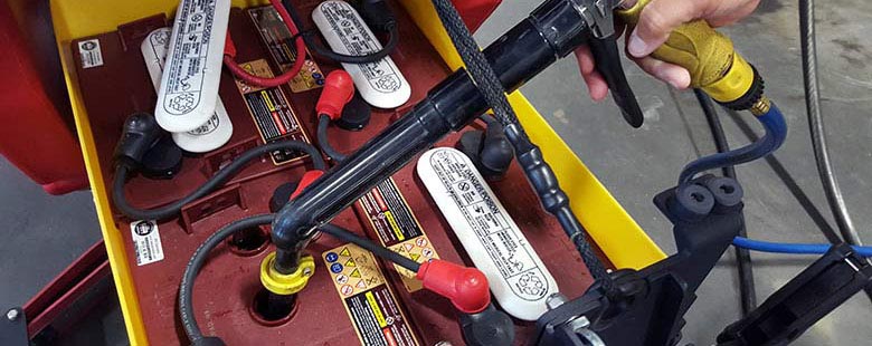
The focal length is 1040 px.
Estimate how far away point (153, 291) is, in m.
0.939
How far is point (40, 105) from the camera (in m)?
1.041
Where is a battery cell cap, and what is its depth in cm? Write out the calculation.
Location: (486, 232)
Opposite edges: (430, 150), (542, 313)
Span in pixels = √((542 - 430)² + (313 - 150)²) = 198 px
Real span ≈ 18.7 cm
Distance from the camera = focal length · real span / span in pixels = 1040 · 18.7 / 198 = 98.2 cm
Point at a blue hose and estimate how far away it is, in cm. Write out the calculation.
Location: (743, 152)
Opposite edges: (679, 183), (786, 124)
Span in pixels = √((786 - 679)² + (183 - 124)²) = 122 px
Real span ≈ 10.8 cm
Distance from the camera = focal length · real span / span in pixels = 1040 · 10.8 / 122 = 92.1 cm
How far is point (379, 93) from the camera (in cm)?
109.8
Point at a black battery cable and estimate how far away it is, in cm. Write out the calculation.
Location: (150, 135)
Opposite edges: (116, 171), (322, 157)
Span in pixels = √((322 - 116)² + (171 - 157)²) = 206 px
Real span ≈ 19.6 cm
Distance from the camera = focal length · real span / span in pixels = 1040 · 19.6 / 206 = 99.0 cm
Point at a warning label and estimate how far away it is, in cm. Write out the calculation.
Location: (491, 226)
Opposite edges: (437, 151), (541, 298)
Span in pixels = √((541 - 437)² + (298 - 151)²) = 180 px
Real span ≈ 17.1 cm
Distance from the camera = focal length · real span / span in pixels = 1040 · 17.1 / 180 = 98.8 cm
